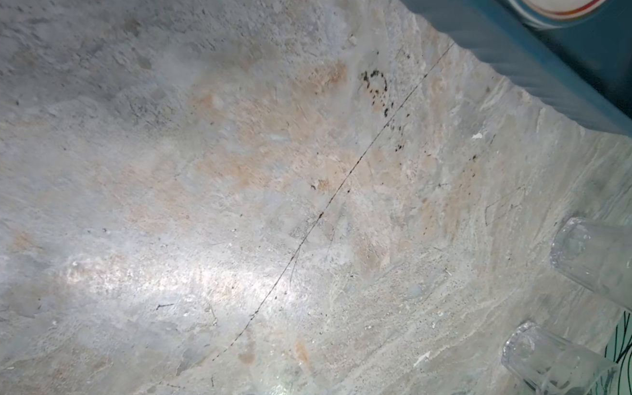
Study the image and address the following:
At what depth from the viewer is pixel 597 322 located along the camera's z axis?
489mm

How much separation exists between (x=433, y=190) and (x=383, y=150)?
0.201 ft

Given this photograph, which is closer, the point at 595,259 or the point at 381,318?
the point at 381,318

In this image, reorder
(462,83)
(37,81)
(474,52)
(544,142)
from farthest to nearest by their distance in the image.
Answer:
(544,142)
(462,83)
(474,52)
(37,81)

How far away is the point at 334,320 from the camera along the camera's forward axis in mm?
246

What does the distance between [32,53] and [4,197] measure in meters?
0.058

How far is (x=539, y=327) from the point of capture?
37.5 centimetres

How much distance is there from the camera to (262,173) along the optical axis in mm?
193

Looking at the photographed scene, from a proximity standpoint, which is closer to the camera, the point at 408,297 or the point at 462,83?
the point at 462,83

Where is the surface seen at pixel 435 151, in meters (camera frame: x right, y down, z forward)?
(0.092, -0.032, 0.247)

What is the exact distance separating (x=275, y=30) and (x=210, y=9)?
0.032 metres

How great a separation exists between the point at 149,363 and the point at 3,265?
0.086 m

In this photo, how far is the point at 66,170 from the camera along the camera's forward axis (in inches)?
6.08

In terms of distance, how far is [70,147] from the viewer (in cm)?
15.3

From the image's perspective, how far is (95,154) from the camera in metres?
0.158

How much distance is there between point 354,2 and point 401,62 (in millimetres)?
46

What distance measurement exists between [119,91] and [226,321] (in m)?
0.133

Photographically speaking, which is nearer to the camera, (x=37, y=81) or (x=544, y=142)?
(x=37, y=81)

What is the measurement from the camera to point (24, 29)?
13.9cm

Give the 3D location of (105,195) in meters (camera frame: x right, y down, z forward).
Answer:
(-0.101, 0.000, 0.163)

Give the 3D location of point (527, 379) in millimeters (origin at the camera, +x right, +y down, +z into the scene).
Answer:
(247, 198, 348)

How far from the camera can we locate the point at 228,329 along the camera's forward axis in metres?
0.209

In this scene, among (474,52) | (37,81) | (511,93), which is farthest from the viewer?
(511,93)
